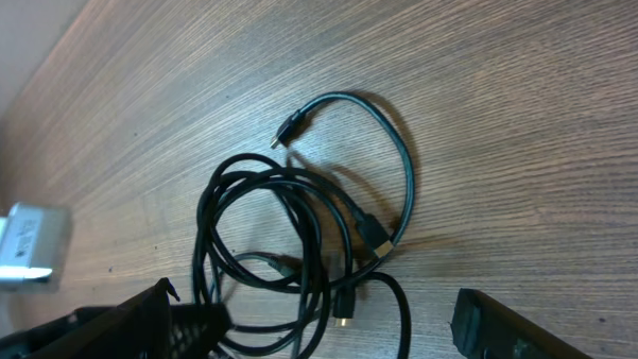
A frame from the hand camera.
* **camera-to-pixel (271, 206) distance (mm):** 298
* **pixel (95, 189) → pixel (471, 268) length (mm):** 508
* **farthest of pixel (471, 268) and pixel (12, 127):** pixel (12, 127)
* **distance between pixel (471, 305) and pixel (12, 127) (mm):** 911
* **pixel (9, 199) distance from pixel (442, 220) (mm):** 924
